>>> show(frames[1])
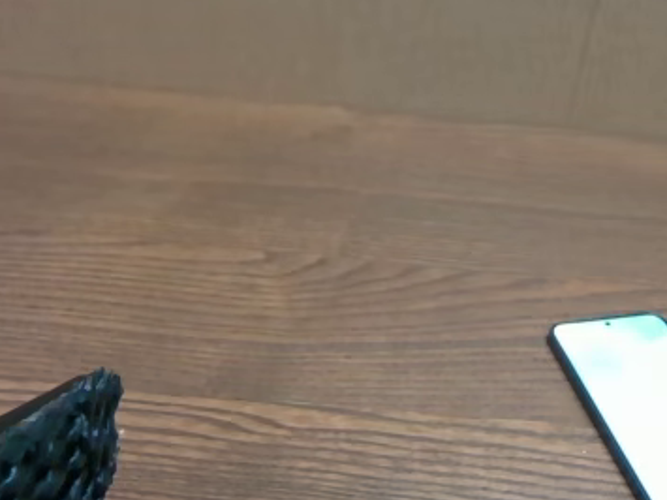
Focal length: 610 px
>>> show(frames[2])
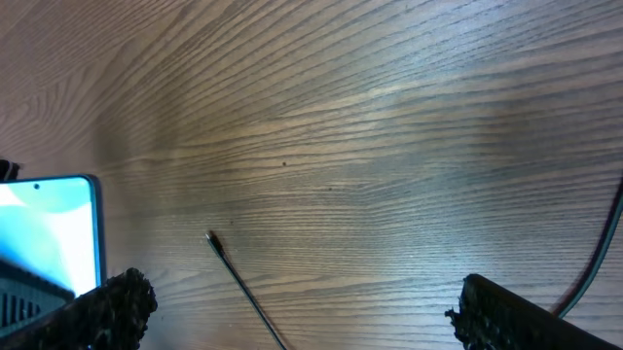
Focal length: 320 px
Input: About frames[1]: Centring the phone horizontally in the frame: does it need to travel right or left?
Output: left
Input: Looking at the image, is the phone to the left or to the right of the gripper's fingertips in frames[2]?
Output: left
